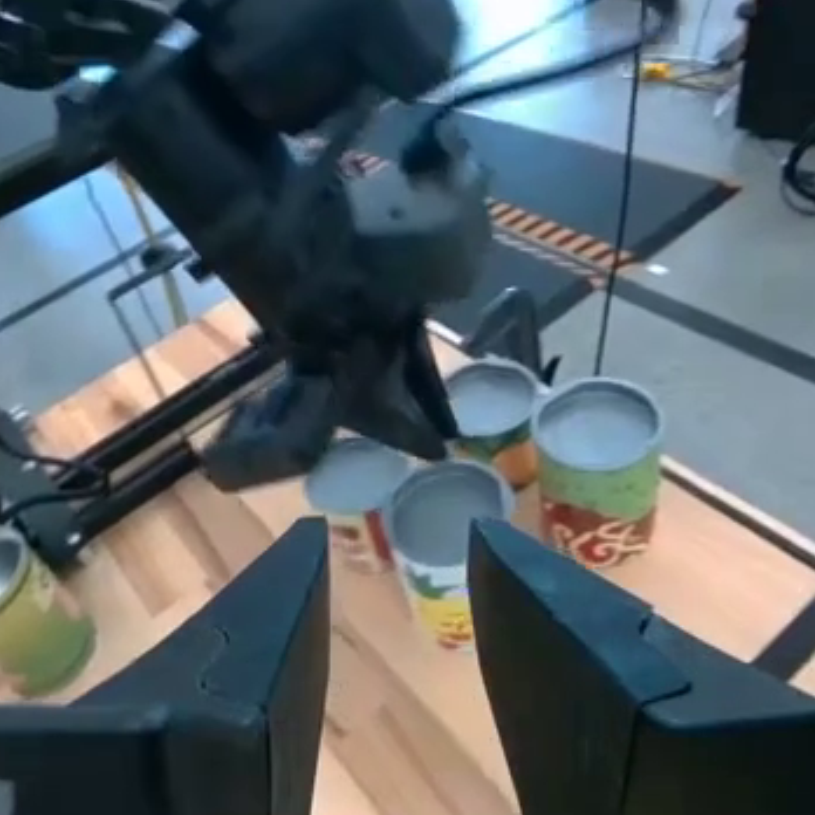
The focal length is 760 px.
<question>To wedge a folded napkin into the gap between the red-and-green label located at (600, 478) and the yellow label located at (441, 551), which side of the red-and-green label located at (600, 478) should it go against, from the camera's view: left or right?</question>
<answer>Left.</answer>
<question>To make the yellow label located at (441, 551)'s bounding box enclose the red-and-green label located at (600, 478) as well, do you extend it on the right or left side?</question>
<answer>Right.</answer>
